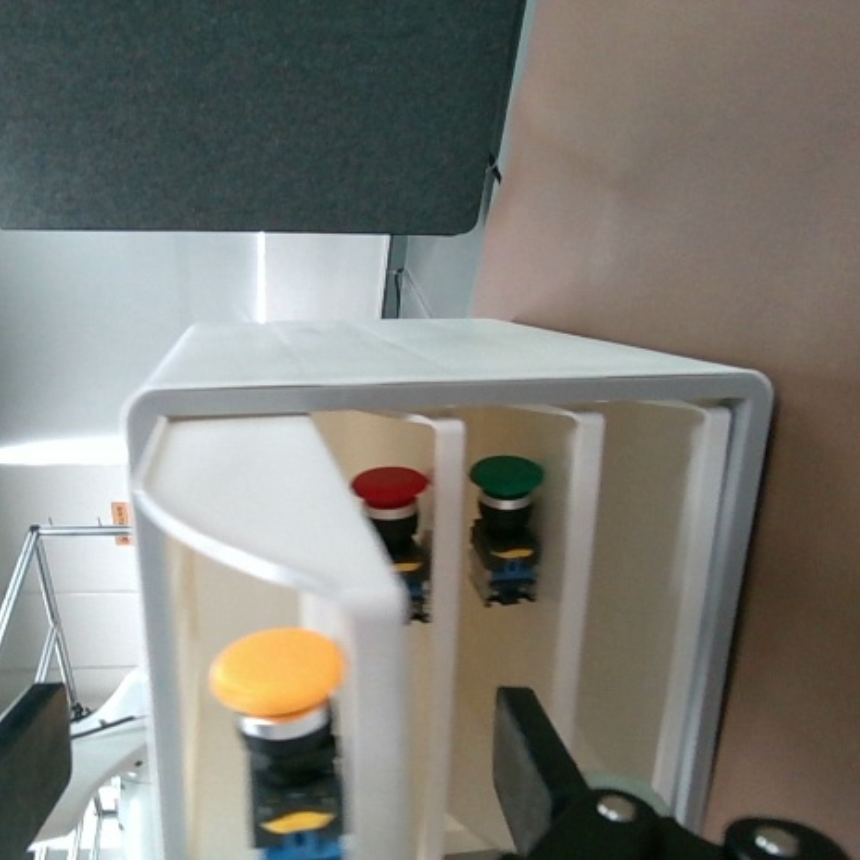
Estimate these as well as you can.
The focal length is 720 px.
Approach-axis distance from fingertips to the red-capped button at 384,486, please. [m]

approx. 0.195 meters

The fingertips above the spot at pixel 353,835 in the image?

yes

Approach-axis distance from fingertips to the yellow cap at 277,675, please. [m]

approx. 0.040 meters

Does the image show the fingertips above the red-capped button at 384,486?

no

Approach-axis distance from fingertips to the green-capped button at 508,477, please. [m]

approx. 0.219 meters

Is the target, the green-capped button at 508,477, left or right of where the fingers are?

right

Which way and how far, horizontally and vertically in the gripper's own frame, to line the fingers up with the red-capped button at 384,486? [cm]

3.9 centimeters to the right, 2.9 centimeters up

